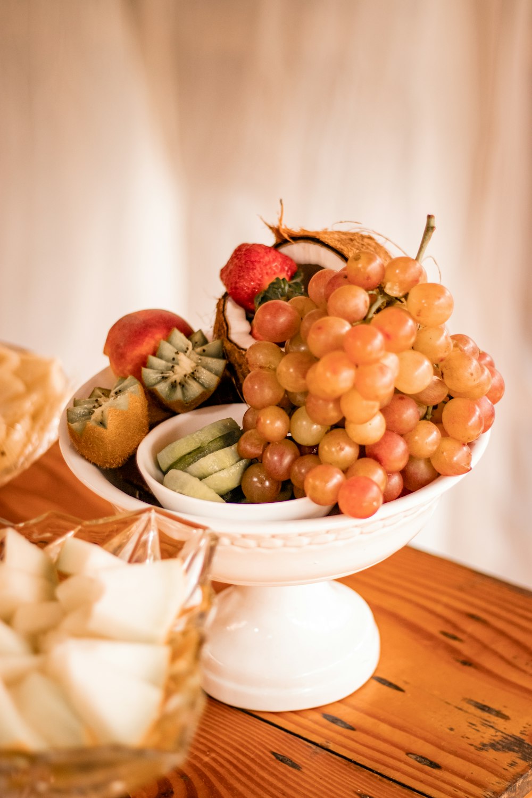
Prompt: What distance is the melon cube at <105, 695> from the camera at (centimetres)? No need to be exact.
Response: 41

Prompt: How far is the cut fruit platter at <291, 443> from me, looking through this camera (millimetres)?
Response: 603

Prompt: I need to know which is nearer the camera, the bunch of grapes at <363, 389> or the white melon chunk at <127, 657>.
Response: white melon chunk

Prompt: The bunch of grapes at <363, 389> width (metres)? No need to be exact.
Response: 0.14

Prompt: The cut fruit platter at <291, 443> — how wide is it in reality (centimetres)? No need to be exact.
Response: 26

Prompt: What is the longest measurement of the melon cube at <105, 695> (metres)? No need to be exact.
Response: 0.05

